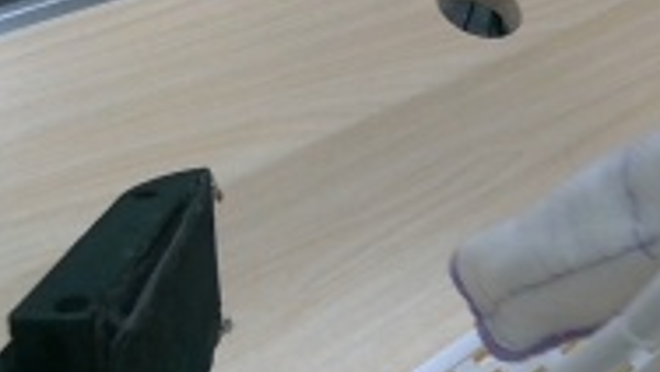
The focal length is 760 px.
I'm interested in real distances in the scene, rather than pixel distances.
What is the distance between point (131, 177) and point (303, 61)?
0.338 feet

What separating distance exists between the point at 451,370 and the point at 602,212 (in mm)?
144

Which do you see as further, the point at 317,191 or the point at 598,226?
the point at 317,191

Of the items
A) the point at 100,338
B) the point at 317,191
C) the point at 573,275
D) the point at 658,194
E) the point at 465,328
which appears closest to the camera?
the point at 100,338

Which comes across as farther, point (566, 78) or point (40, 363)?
point (566, 78)

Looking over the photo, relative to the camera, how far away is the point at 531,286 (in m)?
0.17

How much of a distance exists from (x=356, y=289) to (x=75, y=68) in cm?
16.2

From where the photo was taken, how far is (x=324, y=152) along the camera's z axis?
1.130 feet

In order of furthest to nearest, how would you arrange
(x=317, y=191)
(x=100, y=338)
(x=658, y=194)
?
(x=317, y=191)
(x=658, y=194)
(x=100, y=338)

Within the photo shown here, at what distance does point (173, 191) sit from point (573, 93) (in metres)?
0.34

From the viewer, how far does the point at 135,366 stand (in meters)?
0.07

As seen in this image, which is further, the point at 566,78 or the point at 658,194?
the point at 566,78

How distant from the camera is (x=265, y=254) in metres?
0.31

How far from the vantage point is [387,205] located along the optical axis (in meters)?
0.33

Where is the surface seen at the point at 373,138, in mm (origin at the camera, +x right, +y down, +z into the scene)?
(21, -22, 353)

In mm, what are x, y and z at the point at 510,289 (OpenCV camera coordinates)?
(43, 25, 180)

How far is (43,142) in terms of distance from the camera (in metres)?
0.33

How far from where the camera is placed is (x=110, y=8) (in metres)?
0.38

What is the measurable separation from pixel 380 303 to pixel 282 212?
0.06 m

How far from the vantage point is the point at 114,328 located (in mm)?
69

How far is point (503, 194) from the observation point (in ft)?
1.13

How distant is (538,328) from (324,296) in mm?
134

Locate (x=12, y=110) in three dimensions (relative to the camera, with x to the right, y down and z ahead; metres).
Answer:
(-0.133, -0.032, 0.333)
